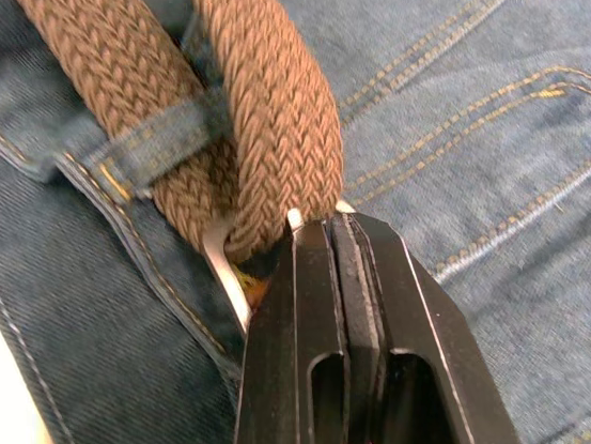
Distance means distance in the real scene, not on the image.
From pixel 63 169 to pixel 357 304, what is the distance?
0.284 ft

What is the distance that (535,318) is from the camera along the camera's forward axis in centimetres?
11.3

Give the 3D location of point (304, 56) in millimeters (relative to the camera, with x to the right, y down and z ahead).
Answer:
(2, -38, 98)

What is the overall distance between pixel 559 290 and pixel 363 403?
0.085 metres

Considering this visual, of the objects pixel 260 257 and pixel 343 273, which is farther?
pixel 260 257

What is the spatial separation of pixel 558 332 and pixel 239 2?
116 mm

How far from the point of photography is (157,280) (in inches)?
4.33

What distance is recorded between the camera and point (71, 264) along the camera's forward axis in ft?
0.380

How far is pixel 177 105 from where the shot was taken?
4.19 inches

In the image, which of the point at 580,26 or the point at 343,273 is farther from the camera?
the point at 580,26

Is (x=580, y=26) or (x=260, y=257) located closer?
(x=260, y=257)

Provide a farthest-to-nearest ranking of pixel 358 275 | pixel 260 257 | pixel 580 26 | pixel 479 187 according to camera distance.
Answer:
1. pixel 580 26
2. pixel 479 187
3. pixel 260 257
4. pixel 358 275

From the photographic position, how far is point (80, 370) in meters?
0.106

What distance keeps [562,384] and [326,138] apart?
0.088 meters

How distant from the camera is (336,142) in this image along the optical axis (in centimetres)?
9.5

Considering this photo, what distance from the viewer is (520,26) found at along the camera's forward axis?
161 millimetres

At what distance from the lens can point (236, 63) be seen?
0.293 feet

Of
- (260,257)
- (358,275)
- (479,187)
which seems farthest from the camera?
(479,187)

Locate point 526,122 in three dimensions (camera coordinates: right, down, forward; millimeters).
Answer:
(76, -33, 137)

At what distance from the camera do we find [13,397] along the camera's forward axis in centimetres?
11.3

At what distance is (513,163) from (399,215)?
0.042m

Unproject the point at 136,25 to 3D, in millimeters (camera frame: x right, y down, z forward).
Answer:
(-42, -52, 112)

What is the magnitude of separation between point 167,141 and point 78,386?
6.4 centimetres
